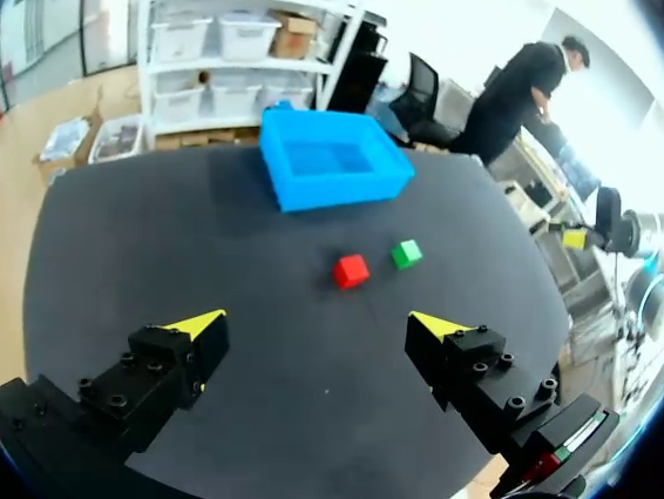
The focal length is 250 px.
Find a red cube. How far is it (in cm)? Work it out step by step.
Pixel: (352, 271)
Edge pixels: (333, 277), (367, 266)
Apparent size = √((367 − 333)² + (277 − 266)²) = 36 px
Actual size ≈ 4.5 cm
Distance from the camera = focal length × actual size ÷ apparent size = 250 × 4.5 ÷ 36 = 31.2 cm
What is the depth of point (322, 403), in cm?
21.9
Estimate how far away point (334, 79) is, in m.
1.344
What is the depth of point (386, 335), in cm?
28.7
